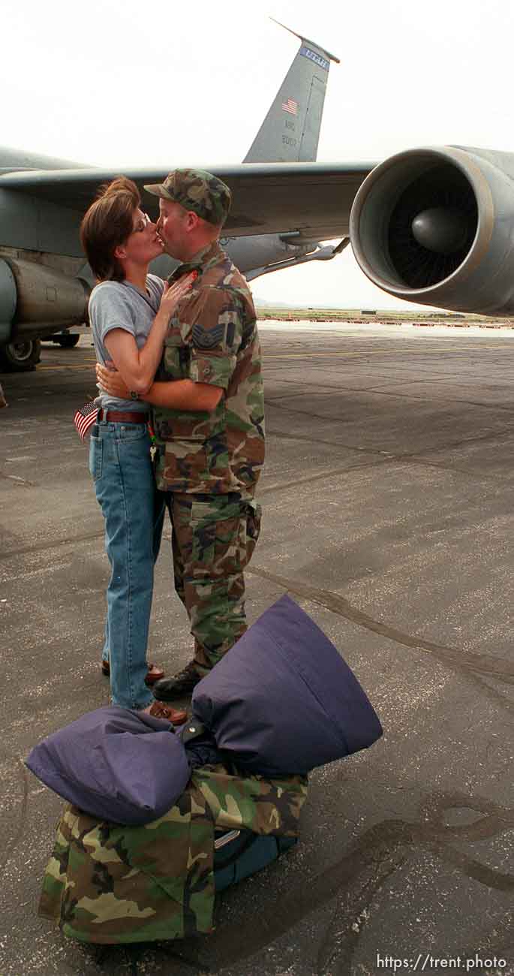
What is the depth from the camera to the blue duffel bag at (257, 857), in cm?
173.8
